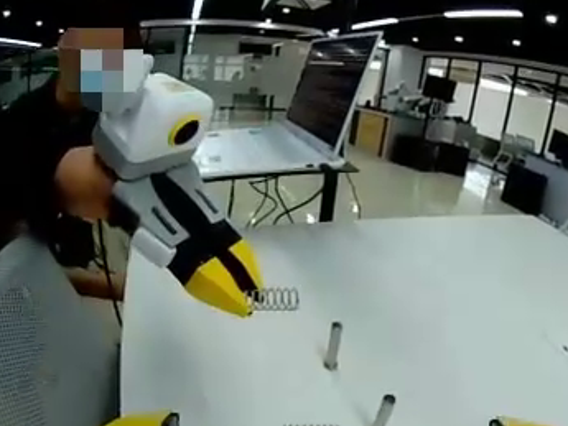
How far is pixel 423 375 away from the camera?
13.30 inches

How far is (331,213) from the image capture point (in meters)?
0.85

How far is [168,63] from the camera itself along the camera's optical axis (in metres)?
5.27

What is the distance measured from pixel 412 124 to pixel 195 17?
12.974 ft

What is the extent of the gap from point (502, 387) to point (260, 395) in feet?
0.93

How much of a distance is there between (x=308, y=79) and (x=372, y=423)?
2.385 feet

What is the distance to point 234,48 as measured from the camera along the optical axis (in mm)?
5409

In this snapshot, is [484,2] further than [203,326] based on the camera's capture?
Yes

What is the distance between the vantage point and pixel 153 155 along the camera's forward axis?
0.23m

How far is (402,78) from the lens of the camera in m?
5.42

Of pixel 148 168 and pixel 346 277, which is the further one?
pixel 346 277

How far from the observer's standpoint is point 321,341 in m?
0.39

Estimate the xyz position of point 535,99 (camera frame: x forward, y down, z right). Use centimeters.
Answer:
(444.1, -207.7, 398.3)

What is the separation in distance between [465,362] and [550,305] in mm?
287

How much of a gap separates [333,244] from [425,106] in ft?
15.64

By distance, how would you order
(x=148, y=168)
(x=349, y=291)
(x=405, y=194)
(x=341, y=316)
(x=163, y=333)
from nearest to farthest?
1. (x=148, y=168)
2. (x=163, y=333)
3. (x=341, y=316)
4. (x=349, y=291)
5. (x=405, y=194)

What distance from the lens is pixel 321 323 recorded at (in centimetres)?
42.5

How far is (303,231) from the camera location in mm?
687

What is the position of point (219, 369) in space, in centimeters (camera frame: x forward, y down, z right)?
(34.0, 16.3, -7.2)

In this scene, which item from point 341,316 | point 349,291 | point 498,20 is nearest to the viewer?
point 341,316

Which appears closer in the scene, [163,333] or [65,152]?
[65,152]

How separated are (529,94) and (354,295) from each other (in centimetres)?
598.0

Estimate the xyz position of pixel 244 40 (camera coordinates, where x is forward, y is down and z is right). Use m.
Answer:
(5.387, -2.938, -0.728)
